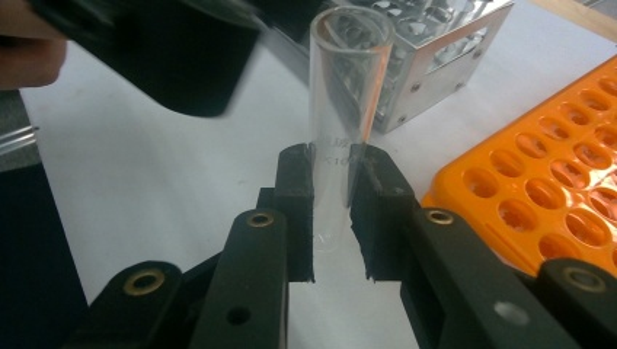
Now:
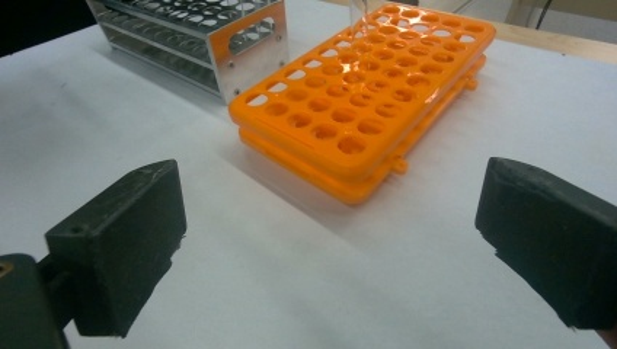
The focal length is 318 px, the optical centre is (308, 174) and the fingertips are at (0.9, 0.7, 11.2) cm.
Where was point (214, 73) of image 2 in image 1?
[391, 95]
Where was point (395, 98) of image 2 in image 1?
out of view
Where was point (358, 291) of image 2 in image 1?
out of view
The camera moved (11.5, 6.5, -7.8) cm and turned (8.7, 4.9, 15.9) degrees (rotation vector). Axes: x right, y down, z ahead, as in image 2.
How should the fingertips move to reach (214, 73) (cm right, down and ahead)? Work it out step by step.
Match in image 1: (391, 95)
Lens distortion: small
Without the rotation = (391, 95) rotated by (-8.7, -4.9, -15.9) degrees = (344, 130)
Parallax in x = 344 − 214 = 130 px
Pixels from centre = 344 − 308 = 36 px
Depth = (focal length × move right − pixels from centre × move ahead) ÷ parallax = (318 × 11.5 − 36 × (-7.8)) ÷ 130 = (3657 − (-280.8)) ÷ 130 = 3937.8 ÷ 130 = 30.3 cm
Right of the camera = (x − centre x) × depth ÷ focal length = (214 − 308) × 30.3 ÷ 318 = -9.0 cm
Down from the camera = (y − centre y) × depth ÷ focal length = (73 − 174) × 30.3 ÷ 318 = -9.6 cm
Offset = (right, down, depth) − fingertips = (-9.0, -9.6, 30.3) − (0.9, 0.7, 11.2) = (-9.9, -10.3, 19.1) cm
Between the fingers? no
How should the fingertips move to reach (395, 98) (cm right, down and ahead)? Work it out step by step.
Match in image 1: out of view, so can't triangulate
Depth by eye ≈ 24.2 cm
Right of the camera = (x − centre x) × depth ÷ focal length = (395 − 308) × 24.2 ÷ 318 = 6.6 cm
Down from the camera = (y − centre y) × depth ÷ focal length = (98 − 174) × 24.2 ÷ 318 = -5.8 cm
Offset = (right, down, depth) − fingertips = (6.6, -5.8, 24.2) − (0.9, 0.7, 11.2) = (5.7, -6.5, 13.0) cm
Between the fingers? no
